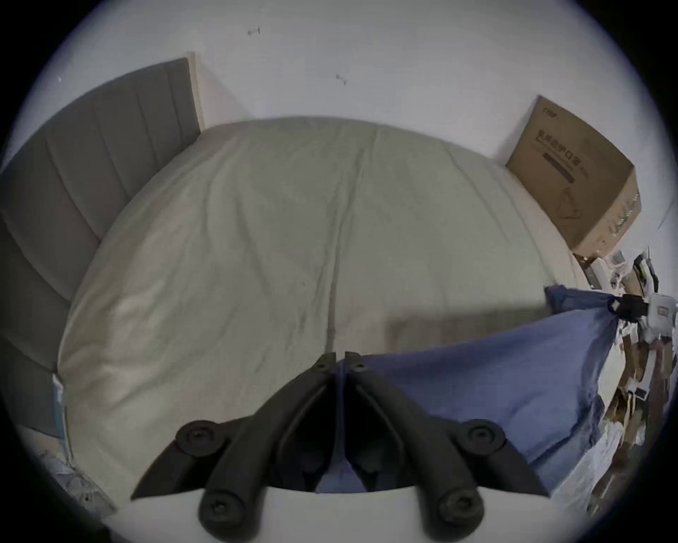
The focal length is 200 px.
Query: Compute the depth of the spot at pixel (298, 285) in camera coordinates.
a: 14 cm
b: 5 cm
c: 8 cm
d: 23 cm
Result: d
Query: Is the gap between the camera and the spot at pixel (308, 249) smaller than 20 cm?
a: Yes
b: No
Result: b
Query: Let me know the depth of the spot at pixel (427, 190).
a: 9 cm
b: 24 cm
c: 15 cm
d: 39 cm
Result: d
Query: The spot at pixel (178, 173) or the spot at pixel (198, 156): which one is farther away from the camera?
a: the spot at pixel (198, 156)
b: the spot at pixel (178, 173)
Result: a
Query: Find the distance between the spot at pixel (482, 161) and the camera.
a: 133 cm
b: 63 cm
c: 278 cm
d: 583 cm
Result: b
